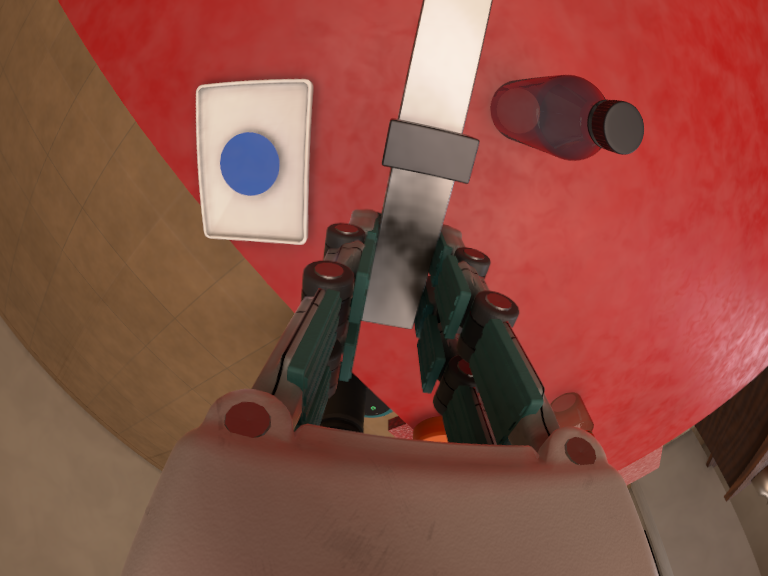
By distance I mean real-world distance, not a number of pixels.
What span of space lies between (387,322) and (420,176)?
0.072 metres

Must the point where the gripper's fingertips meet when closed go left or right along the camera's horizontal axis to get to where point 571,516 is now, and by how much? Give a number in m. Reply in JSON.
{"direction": "right", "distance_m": 0.024}

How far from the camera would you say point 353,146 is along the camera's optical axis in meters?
0.324

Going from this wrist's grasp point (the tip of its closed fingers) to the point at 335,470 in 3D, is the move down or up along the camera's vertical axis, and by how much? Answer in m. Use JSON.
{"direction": "down", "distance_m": 0.029}

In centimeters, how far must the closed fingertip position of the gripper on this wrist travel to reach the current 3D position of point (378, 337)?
30.9

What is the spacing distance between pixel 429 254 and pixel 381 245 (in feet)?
0.069

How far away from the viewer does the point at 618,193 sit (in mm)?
335

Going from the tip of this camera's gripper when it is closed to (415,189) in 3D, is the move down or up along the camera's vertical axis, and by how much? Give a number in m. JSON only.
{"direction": "up", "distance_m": 0.037}

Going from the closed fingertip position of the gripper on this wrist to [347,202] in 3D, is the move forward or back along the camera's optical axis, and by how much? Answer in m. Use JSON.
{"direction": "forward", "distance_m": 0.207}

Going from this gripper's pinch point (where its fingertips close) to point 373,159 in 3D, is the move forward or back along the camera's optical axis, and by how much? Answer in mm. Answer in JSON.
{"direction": "forward", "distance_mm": 183}

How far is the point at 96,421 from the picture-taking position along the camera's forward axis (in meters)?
2.020

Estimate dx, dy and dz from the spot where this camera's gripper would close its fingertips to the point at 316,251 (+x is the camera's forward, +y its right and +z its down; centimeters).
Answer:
(23.8, -8.5, -4.0)

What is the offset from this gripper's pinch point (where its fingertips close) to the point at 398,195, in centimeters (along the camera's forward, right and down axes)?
(-1.7, 0.0, -3.4)

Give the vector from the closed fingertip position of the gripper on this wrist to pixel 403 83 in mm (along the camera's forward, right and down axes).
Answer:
(141, 13, -198)

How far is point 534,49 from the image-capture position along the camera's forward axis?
0.262 m

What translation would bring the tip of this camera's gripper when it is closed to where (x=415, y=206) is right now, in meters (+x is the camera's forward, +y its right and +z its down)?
(-0.015, 0.007, -0.030)

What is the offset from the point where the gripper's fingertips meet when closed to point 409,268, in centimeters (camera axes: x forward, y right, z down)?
(-0.1, 0.5, -0.6)

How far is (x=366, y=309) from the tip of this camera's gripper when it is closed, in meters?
0.022

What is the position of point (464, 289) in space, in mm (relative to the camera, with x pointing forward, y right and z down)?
(104, 25, 0)
